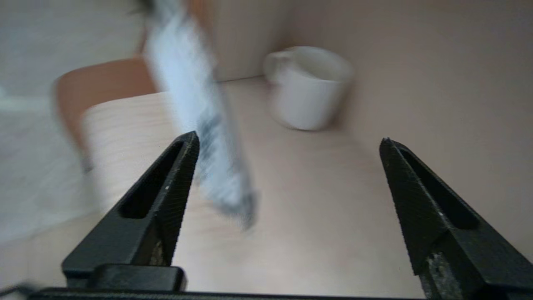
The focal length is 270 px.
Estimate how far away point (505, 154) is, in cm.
25.2
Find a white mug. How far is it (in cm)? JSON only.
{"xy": [310, 88], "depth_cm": 35.9}
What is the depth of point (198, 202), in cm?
30.2
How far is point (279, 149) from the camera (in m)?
0.384
